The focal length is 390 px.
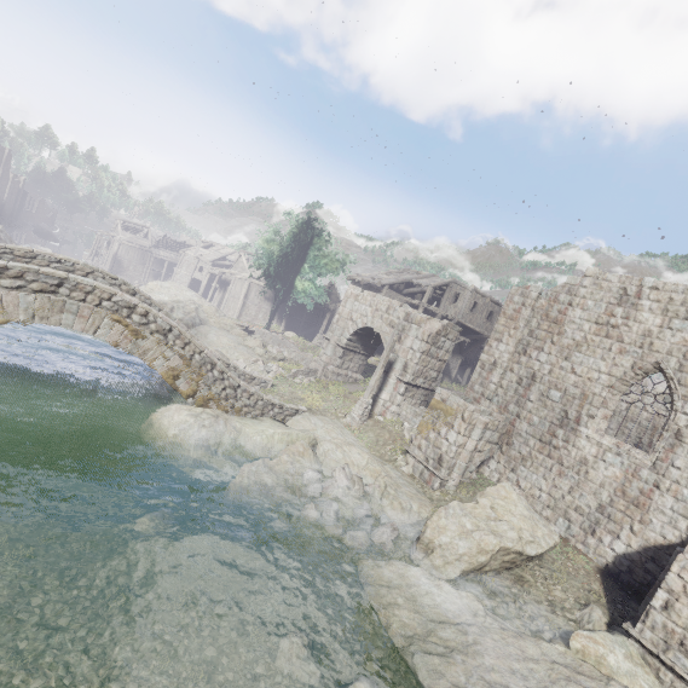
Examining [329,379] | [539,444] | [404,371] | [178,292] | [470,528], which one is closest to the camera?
[470,528]

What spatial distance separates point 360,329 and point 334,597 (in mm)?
16398

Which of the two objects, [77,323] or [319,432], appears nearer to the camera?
[77,323]

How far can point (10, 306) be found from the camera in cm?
1115

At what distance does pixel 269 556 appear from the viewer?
1015 cm

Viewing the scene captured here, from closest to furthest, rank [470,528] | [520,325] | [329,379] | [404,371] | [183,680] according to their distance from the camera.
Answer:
1. [183,680]
2. [470,528]
3. [520,325]
4. [404,371]
5. [329,379]

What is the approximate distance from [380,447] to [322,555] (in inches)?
296

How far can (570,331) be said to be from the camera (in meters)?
15.5

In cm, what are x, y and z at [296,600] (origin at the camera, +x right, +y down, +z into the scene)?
(-113, 613, 900)

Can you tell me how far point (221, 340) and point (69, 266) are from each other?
14.2 m

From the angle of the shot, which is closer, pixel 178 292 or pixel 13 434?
pixel 13 434

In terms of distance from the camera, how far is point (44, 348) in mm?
19191

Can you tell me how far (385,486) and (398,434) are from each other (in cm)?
453

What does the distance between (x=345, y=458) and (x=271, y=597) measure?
7.37m

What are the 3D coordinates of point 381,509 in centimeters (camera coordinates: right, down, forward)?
(129, 576, 1321)

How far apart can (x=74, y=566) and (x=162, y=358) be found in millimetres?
7406

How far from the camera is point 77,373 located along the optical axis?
17586 mm

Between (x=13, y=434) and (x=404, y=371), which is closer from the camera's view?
(x=13, y=434)

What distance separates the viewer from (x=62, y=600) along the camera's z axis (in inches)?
287

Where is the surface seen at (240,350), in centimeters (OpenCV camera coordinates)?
(-728, 47, 2700)

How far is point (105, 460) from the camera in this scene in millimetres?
12034

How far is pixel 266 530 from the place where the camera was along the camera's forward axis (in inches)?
439

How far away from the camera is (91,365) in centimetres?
1891
